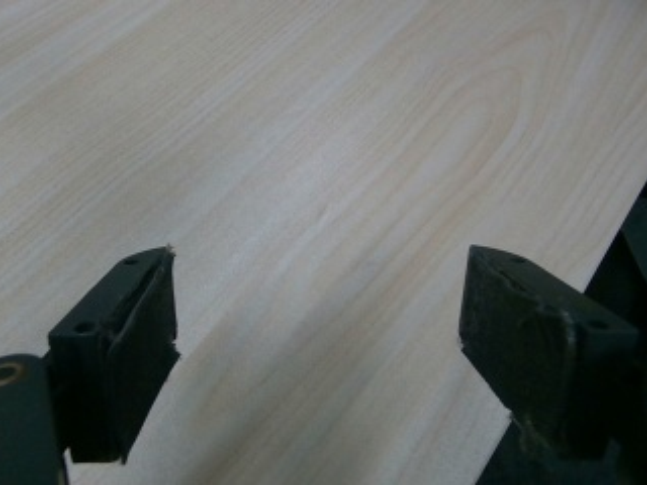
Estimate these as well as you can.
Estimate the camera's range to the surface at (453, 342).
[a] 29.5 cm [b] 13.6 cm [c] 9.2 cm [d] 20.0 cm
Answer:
b
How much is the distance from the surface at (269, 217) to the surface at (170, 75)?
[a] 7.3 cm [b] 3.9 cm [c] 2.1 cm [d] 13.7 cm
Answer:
a
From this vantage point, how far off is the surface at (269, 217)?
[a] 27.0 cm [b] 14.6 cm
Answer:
b
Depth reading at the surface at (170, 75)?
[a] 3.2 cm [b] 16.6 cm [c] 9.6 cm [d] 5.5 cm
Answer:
b
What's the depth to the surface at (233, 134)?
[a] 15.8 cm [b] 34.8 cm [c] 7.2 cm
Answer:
a
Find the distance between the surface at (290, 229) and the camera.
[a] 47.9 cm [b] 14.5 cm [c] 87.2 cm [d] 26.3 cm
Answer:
b
